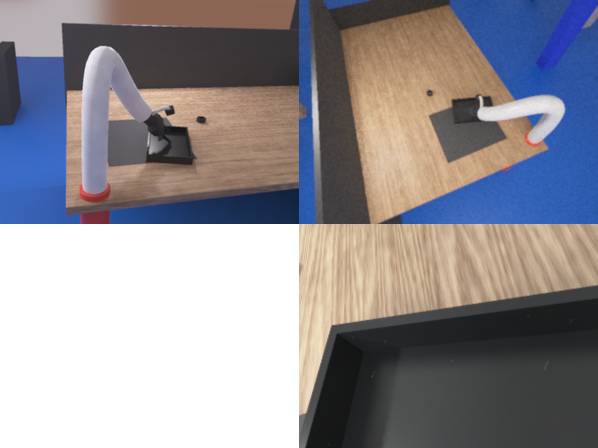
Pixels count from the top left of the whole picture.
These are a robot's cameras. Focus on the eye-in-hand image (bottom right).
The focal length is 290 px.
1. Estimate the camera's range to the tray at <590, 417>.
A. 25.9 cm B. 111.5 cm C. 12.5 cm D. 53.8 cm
C
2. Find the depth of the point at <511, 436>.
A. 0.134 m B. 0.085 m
A
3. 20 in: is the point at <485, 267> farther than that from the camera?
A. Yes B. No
B
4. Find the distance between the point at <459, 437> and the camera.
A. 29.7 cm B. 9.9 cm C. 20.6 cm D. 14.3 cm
D
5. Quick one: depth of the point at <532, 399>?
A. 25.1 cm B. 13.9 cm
B
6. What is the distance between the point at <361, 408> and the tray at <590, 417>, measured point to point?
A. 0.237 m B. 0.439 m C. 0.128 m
C
